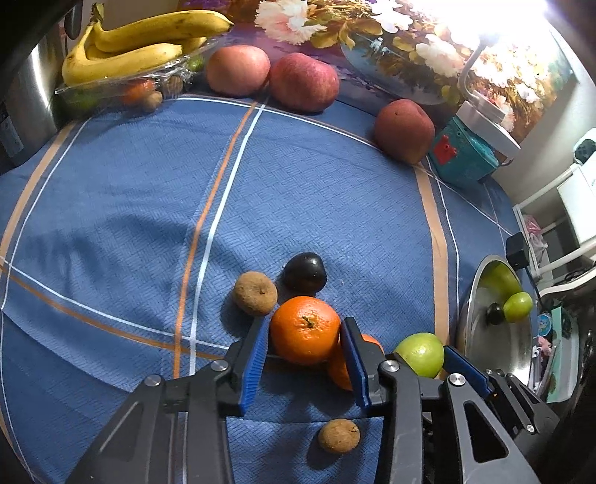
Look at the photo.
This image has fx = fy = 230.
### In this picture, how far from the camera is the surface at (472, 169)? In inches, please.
That's 9.5 inches.

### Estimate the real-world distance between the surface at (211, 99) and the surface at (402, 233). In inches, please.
roughly 9.6 inches

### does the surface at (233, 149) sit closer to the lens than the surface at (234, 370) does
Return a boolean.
false

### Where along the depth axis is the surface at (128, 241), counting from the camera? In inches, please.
Close to 4.8 inches.

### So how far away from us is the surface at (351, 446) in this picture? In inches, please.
The camera is 4.1 inches from the surface at (351, 446).

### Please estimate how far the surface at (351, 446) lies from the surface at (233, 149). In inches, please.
That's roughly 9.4 inches.

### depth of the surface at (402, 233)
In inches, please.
It's about 7.8 inches away.

